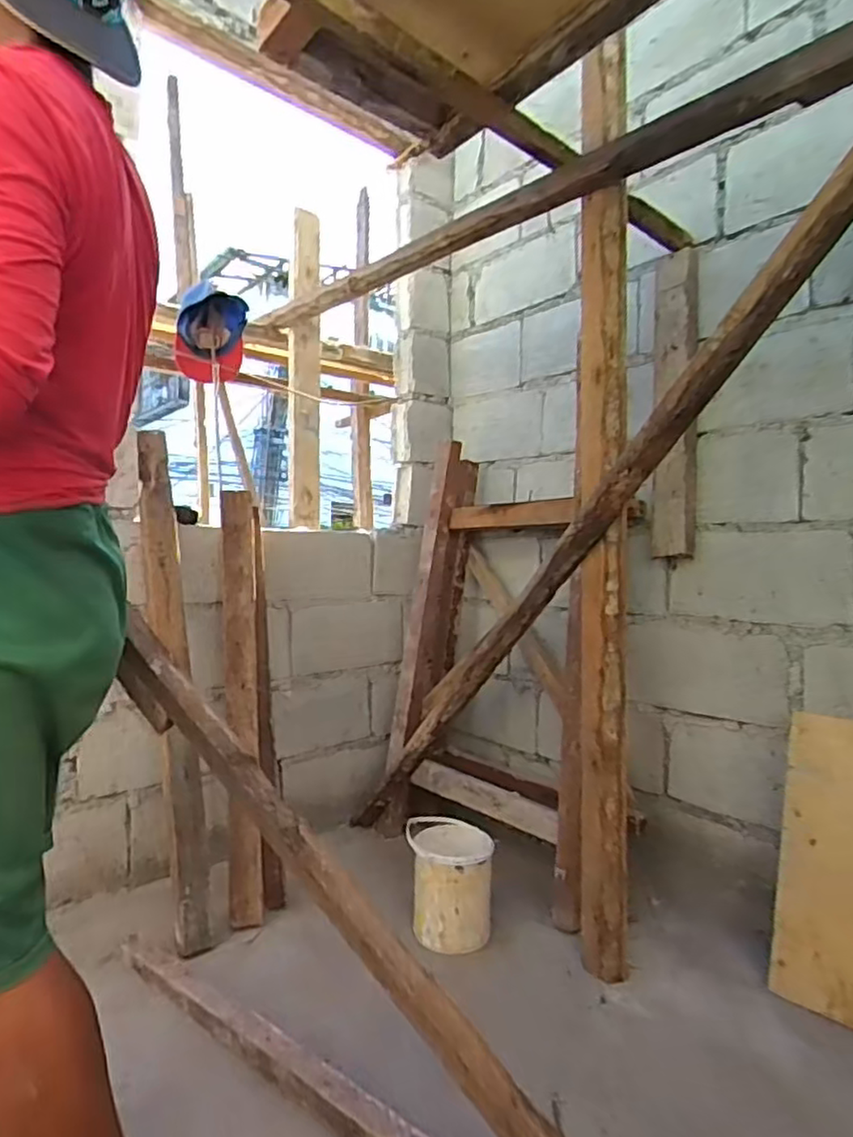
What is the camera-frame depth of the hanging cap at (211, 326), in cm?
176.4
